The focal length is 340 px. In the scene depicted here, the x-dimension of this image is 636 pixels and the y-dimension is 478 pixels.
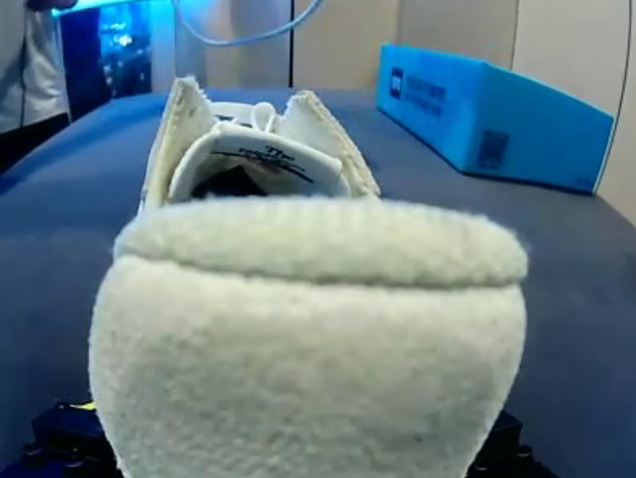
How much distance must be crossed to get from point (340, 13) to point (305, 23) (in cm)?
21.2

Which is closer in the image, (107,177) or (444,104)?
(107,177)

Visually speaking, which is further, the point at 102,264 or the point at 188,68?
the point at 188,68

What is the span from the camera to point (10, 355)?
0.400ft

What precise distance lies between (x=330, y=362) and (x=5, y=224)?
35.8 cm

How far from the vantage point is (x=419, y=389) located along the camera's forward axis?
0.128ft

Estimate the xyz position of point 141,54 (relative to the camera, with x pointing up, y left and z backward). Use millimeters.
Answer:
(1171, 1041, -1676)

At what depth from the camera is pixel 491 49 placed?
5.731ft

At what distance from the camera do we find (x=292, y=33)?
151.2 cm

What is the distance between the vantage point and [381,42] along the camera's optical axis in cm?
170.8

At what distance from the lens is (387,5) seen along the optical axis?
159.5 centimetres

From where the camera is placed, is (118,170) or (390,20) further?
(390,20)

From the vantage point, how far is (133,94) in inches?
71.40

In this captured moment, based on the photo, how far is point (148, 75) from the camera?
1769 millimetres

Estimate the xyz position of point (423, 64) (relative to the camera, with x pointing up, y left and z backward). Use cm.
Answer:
(26.8, -16.6, -45.7)

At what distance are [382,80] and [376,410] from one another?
689 millimetres

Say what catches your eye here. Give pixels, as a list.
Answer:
- tongue (248,157)
